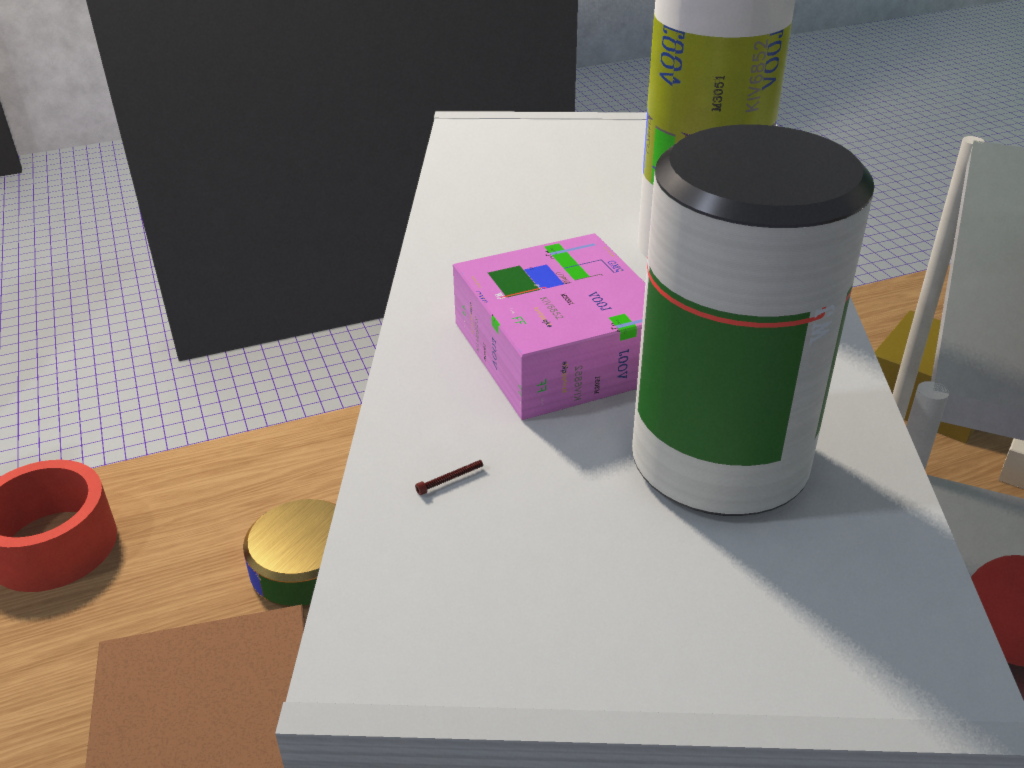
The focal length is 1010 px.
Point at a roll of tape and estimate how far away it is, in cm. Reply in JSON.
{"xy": [59, 545], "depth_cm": 74.1}
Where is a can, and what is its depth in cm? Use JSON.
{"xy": [744, 312], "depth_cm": 30.3}
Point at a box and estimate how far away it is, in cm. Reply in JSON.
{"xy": [553, 322], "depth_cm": 40.1}
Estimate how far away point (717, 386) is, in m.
0.322
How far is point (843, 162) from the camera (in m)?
0.308
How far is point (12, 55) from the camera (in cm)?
276.7
